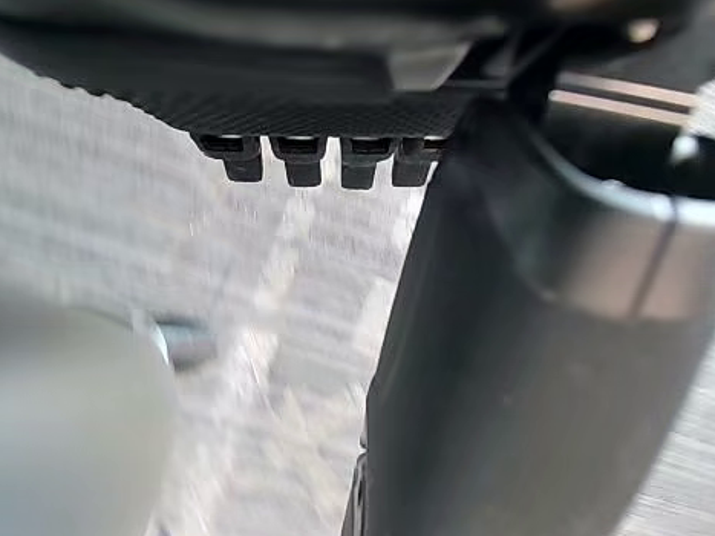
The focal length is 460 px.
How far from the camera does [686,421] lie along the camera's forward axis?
2.563 ft

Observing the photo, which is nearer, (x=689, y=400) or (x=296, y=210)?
(x=296, y=210)

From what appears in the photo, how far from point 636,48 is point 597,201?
17 mm

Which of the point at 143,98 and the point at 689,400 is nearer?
the point at 143,98

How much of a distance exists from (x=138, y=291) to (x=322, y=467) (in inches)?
12.86

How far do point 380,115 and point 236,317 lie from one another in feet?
1.748

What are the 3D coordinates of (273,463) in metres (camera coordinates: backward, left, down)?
(-0.581, 0.108, 0.249)

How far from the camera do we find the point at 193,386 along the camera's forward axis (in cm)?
54.9

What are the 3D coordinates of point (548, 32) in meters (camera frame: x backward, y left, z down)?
(-0.046, -0.019, -0.023)

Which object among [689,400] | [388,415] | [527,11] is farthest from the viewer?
[689,400]

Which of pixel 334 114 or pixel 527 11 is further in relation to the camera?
pixel 334 114

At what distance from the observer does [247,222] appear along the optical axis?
57.6 cm

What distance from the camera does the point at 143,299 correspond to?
52.9 centimetres

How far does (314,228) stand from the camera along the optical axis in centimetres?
60.5

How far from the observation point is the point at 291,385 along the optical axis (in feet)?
1.942

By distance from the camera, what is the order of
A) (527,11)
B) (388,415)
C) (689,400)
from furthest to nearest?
(689,400) > (388,415) > (527,11)

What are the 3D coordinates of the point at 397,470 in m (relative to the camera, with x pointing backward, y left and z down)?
(-0.066, -0.006, 0.029)

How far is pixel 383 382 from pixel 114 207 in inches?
21.66

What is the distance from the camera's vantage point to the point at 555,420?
0.168 feet

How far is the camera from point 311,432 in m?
0.599

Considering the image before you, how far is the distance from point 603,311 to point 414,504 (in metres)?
0.038

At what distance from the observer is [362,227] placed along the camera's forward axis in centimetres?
62.7

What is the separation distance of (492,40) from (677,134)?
0.020 meters
